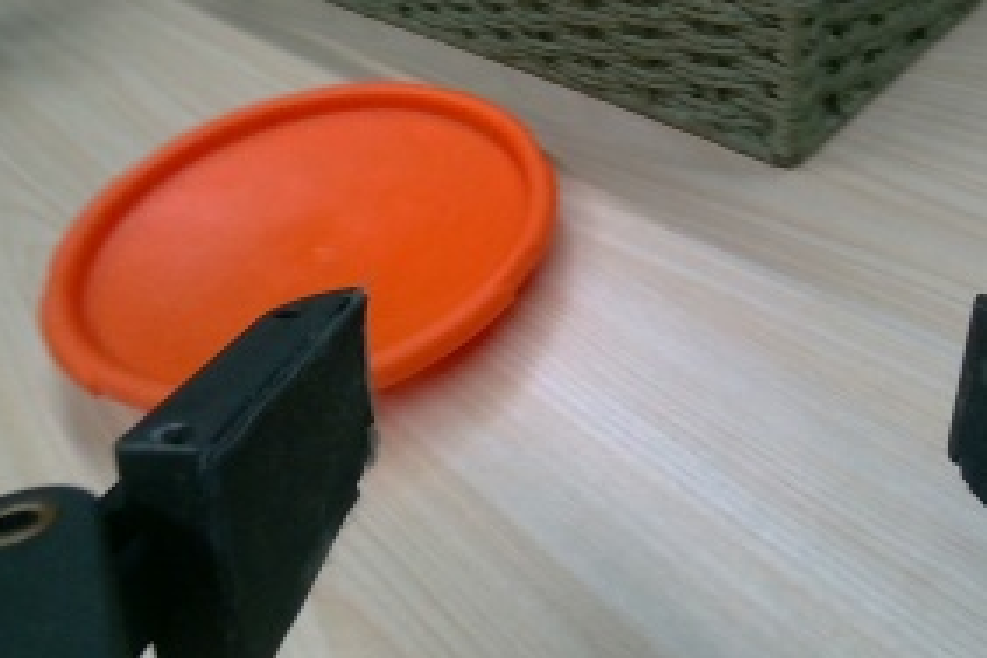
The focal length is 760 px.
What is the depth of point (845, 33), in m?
0.231
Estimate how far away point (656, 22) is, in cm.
24.8
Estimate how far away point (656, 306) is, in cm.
21.1
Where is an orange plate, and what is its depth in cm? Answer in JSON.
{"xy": [372, 187], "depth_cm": 25.7}
